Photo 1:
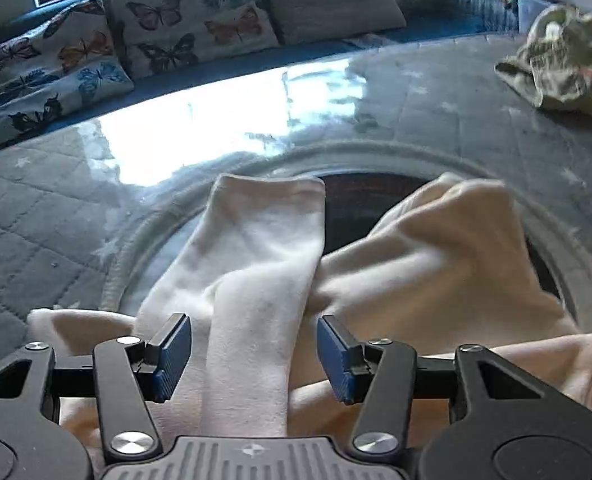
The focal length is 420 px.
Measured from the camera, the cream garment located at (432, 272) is 194 millimeters away.
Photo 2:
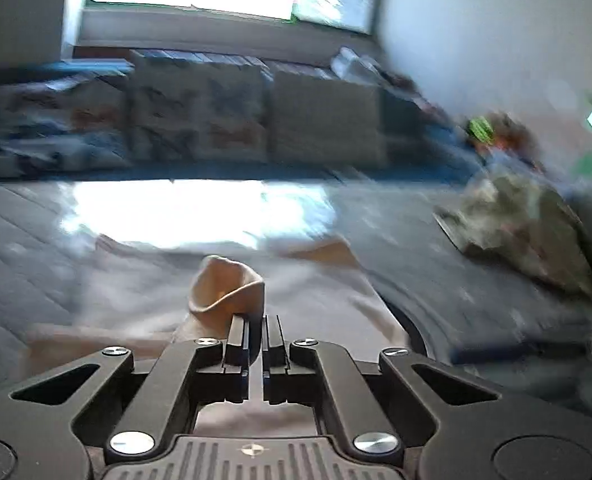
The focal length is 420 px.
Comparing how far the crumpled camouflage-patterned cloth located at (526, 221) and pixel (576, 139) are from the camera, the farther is pixel (576, 139).
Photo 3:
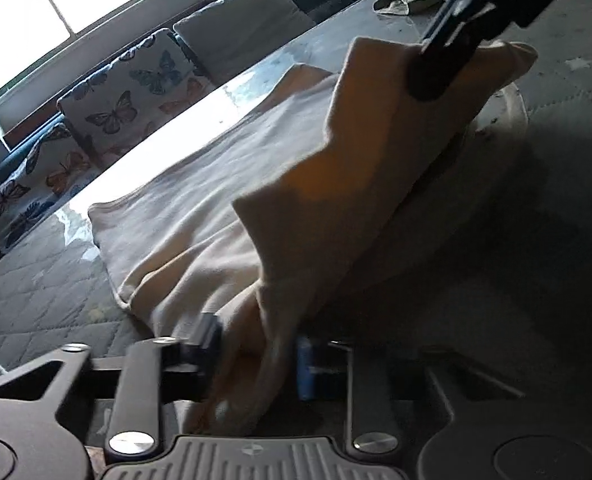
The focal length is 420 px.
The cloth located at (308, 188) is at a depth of 157 millimeters.
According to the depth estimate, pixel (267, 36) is 1794 millimeters from the camera.
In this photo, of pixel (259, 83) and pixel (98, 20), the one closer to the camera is pixel (259, 83).
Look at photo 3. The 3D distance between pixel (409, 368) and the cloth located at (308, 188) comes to 82 millimeters.
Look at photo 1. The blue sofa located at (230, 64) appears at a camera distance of 1422 millimeters.
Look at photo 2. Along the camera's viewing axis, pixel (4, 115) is 1328 millimeters out.
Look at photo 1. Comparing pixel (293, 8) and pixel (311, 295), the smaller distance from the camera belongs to pixel (311, 295).
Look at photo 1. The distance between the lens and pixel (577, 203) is 265 millimeters.
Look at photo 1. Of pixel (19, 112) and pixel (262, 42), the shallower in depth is pixel (19, 112).
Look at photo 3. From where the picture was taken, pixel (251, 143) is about 371 millimeters away.
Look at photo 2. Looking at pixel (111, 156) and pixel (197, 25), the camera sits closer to pixel (111, 156).
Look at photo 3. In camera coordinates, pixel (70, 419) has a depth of 68 millimeters.
